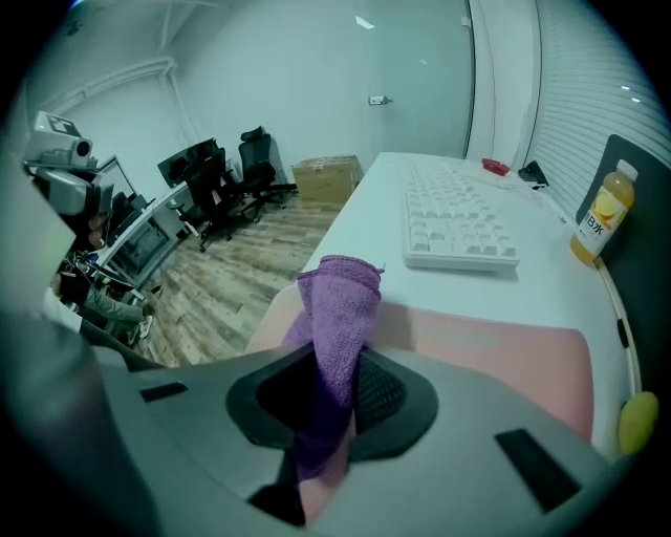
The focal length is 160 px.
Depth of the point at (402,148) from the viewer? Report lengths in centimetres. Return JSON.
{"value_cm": 131.0}

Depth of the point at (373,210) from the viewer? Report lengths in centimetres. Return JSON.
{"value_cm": 25.5}

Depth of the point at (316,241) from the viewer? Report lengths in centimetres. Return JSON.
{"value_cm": 141.8}

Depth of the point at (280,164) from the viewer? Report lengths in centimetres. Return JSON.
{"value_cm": 201.0}

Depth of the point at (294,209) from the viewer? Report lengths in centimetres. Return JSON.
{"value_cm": 187.6}

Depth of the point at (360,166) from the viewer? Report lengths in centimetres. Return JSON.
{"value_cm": 168.7}

